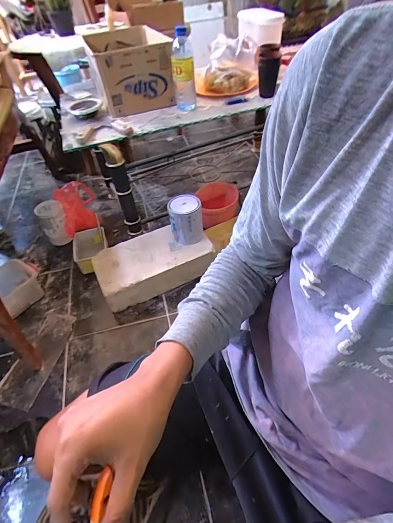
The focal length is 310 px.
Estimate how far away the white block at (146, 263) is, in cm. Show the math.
Endpoints: (99, 285), (210, 240)
Real size ≈ 40.3 cm
Apparent size = √((210 − 99)² + (285 − 240)²) = 120 px
Depth = focal length × real size ÷ apparent size = 310 × 40.3 ÷ 120 = 104.1 cm
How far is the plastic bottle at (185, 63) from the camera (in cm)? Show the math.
Endpoints: (179, 25), (186, 111)
Real size ≈ 25.1 cm
Apparent size = √((186 − 179)² + (111 − 25)²) = 86 px
Depth = focal length × real size ÷ apparent size = 310 × 25.1 ÷ 86 = 90.5 cm
